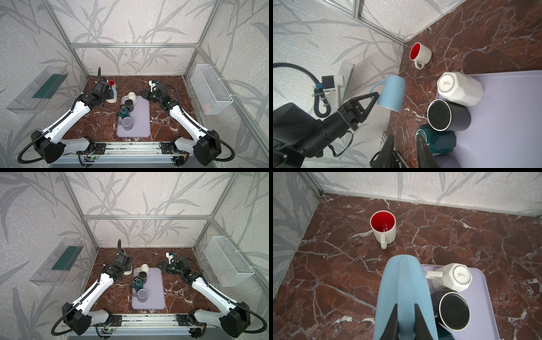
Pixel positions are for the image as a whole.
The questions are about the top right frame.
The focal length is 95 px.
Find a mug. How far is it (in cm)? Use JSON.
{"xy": [392, 93], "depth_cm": 29.6}
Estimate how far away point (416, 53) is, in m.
0.512
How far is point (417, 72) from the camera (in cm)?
55.7
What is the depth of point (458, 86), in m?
0.218
